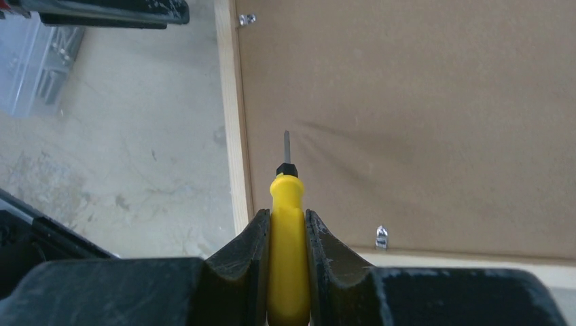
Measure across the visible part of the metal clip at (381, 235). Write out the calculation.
Physical span ≈ 1.9 cm
Endpoints: (381, 248), (382, 225)
Apparent span = √((382 − 381)² + (248 − 225)²) = 23 px
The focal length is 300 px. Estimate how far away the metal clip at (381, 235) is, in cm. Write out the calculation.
Distance = focal length × physical span ÷ apparent span = 300 × 1.9 ÷ 23 = 24.8 cm
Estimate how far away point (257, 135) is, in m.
0.27
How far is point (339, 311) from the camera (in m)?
0.05
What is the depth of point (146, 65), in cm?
29.9
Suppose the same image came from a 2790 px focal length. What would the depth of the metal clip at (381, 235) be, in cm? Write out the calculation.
Distance = focal length × physical span ÷ apparent span = 2790 × 1.9 ÷ 23 = 230.5 cm
